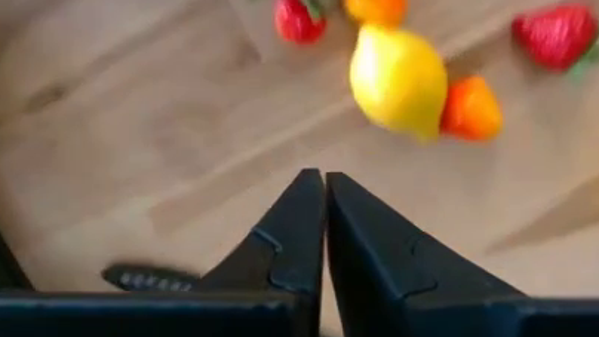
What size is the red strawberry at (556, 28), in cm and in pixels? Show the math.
True size ≈ 3.0 cm
Edge pixels: (541, 9), (579, 58)
Size in the image = sqrt((579 - 541)^2 + (58 - 9)^2) = 62 px
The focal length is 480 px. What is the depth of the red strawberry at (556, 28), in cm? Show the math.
Distance = focal length * true size / size in the image = 480 * 3.0 / 62 = 23.2 cm
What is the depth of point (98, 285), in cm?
27.7
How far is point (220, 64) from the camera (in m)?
0.255
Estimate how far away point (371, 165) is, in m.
0.259
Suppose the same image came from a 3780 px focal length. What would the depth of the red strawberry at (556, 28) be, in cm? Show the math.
Distance = focal length * true size / size in the image = 3780 * 3.0 / 62 = 182.9 cm
